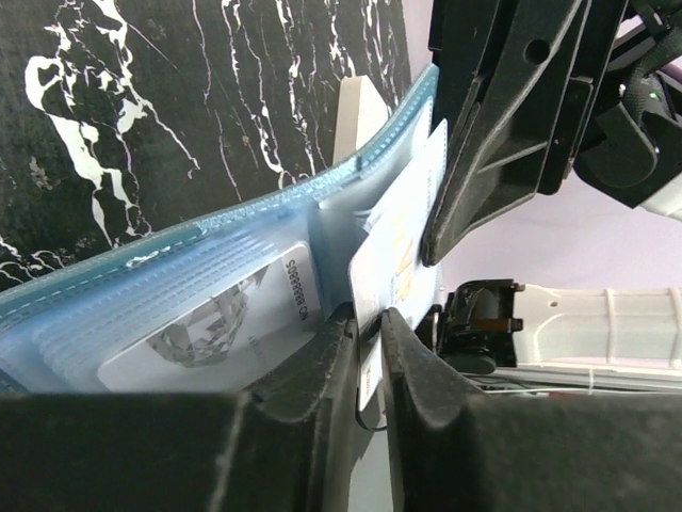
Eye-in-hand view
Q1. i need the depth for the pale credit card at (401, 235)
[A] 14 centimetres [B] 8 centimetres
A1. A

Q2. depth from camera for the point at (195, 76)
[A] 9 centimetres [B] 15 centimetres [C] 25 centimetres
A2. C

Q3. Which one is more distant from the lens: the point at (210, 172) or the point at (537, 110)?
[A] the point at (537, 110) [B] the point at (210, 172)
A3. B

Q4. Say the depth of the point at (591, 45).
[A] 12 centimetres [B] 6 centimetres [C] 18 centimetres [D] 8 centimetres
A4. C

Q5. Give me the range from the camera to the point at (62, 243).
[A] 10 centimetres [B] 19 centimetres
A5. B

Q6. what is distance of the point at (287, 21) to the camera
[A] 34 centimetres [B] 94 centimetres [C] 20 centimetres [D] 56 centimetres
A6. A

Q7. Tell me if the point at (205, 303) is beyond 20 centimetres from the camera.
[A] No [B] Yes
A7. A

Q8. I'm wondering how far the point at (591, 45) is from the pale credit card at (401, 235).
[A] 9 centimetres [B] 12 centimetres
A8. B

